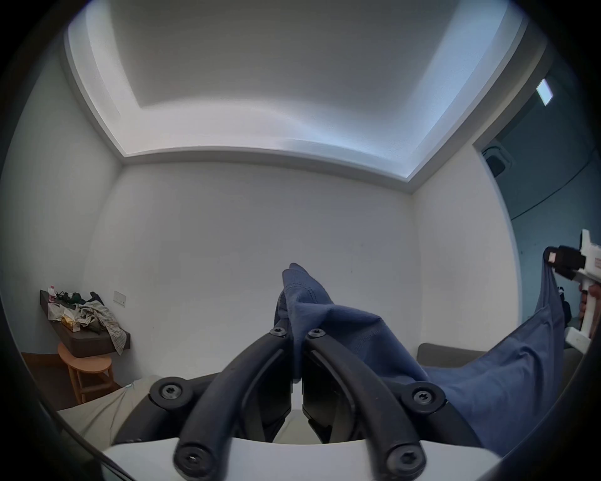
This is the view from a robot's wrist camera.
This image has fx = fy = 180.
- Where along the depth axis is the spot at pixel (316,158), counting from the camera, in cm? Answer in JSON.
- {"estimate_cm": 136.1}
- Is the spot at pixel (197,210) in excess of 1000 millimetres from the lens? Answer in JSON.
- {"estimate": true}
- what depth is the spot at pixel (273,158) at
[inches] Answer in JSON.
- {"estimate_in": 54.6}
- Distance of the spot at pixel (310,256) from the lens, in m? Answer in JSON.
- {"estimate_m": 1.234}
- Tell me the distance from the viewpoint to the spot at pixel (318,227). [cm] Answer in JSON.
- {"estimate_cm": 131.6}
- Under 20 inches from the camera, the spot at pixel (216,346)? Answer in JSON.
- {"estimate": false}
